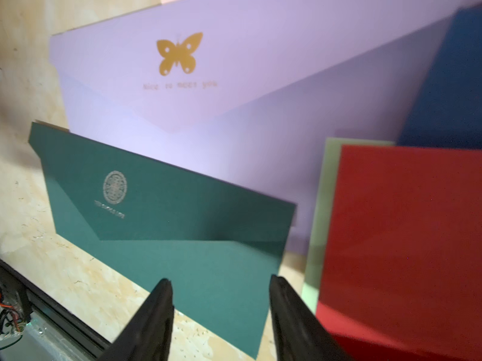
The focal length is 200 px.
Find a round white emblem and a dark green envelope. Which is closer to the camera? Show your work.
Round white emblem: at (115, 182), depth ≈ 15.2 cm
Dark green envelope: at (189, 228), depth ≈ 13.1 cm
Depths: 13.1 < 15.2
Closer: dark green envelope
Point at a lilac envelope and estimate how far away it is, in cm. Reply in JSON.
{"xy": [229, 102], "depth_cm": 9.9}
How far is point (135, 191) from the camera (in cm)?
14.5
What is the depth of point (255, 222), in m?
0.11
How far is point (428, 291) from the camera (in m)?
0.08
